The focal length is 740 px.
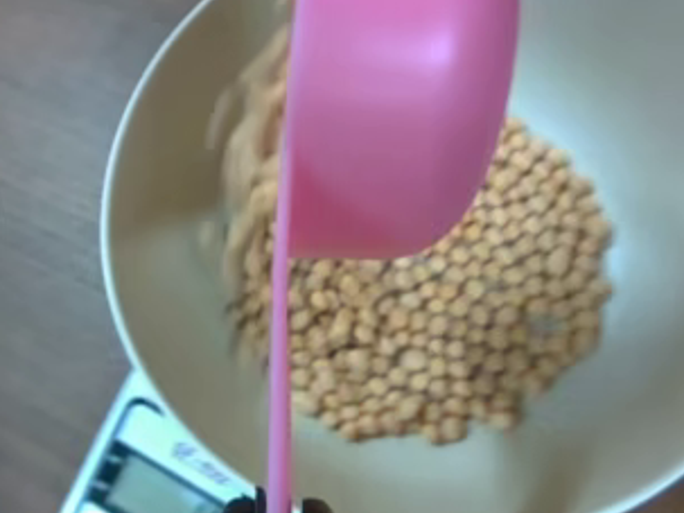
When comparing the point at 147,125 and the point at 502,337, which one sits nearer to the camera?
the point at 147,125

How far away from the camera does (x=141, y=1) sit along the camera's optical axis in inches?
13.17

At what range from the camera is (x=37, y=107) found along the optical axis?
32.4 cm

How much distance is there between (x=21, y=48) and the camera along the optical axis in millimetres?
336

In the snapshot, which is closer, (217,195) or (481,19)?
(481,19)

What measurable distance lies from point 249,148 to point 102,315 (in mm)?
106

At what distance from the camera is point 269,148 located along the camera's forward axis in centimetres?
23.6

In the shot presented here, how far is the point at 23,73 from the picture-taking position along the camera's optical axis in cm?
33.1

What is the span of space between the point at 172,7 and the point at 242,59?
0.420 feet

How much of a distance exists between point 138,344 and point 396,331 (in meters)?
0.081

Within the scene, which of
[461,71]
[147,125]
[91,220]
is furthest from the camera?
[91,220]

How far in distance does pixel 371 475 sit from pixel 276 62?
5.11 inches

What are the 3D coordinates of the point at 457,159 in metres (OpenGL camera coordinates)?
(0.017, 0.014, -0.111)

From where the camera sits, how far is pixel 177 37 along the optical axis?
202mm

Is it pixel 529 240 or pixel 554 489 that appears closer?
pixel 554 489

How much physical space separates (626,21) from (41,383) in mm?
242

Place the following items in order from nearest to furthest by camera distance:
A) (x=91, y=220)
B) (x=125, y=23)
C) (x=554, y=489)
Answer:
(x=554, y=489)
(x=91, y=220)
(x=125, y=23)

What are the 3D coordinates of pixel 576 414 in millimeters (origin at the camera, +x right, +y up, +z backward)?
(65, -44, -210)

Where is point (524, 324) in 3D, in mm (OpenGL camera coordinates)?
(55, -21, -226)

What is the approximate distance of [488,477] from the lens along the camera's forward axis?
19.8cm

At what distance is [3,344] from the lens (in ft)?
0.958

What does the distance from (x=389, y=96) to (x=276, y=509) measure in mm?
57

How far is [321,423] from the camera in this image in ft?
0.720
